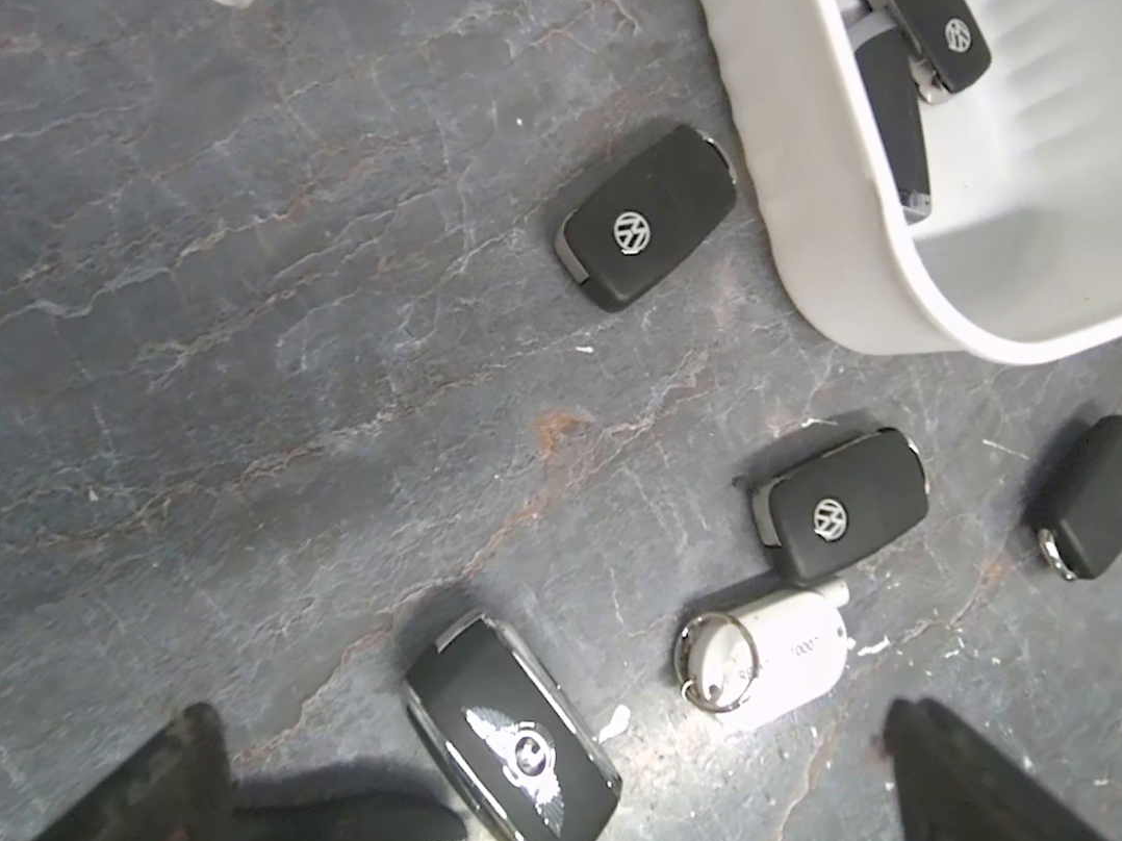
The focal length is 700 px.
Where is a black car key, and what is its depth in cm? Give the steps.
Location: (846, 502)
Edge pixels: (819, 455), (869, 555)
Size in the image = √((869 − 819)² + (555 − 455)²) = 112 px
Physical size ≈ 3.4 cm
Depth = focal length × physical size / size in the image = 700 × 3.4 / 112 = 21.2 cm
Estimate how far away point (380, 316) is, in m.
0.202
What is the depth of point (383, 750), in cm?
18.5
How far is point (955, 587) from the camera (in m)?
0.258
